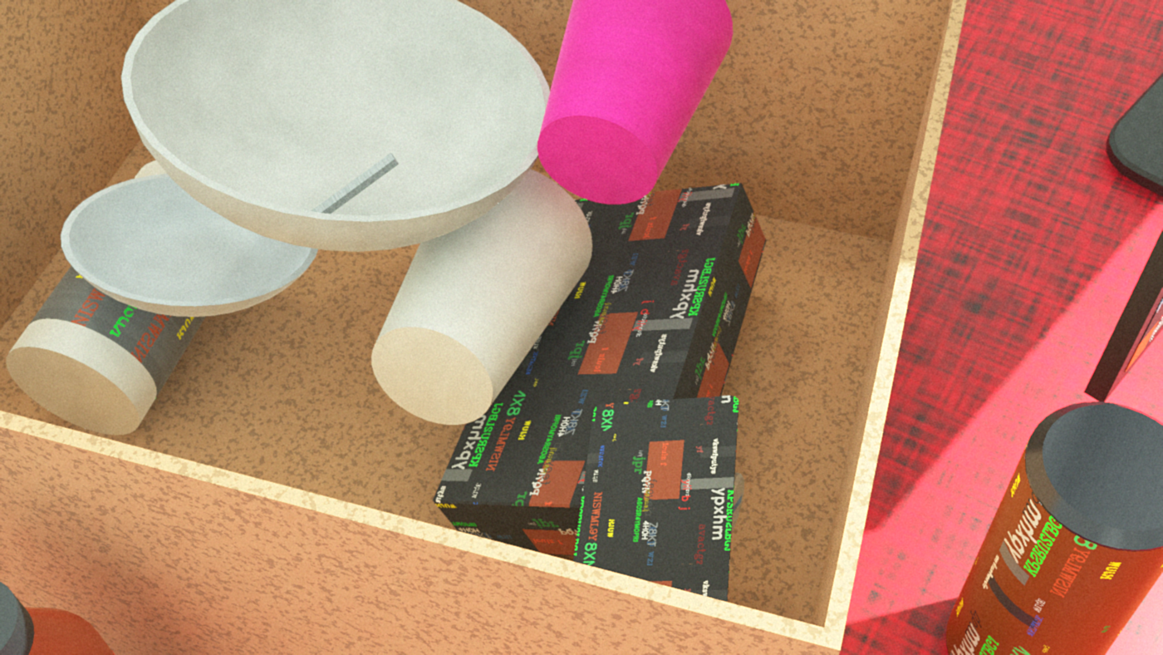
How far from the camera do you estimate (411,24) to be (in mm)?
549

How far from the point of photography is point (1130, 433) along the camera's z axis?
39.9 cm

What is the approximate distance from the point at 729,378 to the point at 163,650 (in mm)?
261

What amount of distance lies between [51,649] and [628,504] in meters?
0.187

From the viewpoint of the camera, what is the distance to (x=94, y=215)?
1.775 ft

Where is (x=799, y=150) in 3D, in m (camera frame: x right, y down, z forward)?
(0.101, -0.082, 0.597)

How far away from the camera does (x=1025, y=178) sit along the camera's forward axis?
653 millimetres

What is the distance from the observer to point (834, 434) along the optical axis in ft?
1.828

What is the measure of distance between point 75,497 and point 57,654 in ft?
0.152

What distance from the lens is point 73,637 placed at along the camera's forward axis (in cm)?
39.0

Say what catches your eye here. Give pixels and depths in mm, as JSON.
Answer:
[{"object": "bowl", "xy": [174, 252], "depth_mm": 551}]

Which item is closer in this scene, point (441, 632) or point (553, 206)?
point (441, 632)

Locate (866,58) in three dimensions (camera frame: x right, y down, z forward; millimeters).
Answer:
(121, -114, 546)

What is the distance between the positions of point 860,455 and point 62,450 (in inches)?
8.84

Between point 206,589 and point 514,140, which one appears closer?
point 206,589

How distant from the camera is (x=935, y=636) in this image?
502mm

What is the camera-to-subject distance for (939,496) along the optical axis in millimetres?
540

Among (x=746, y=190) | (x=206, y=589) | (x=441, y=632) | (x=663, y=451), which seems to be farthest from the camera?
(x=746, y=190)
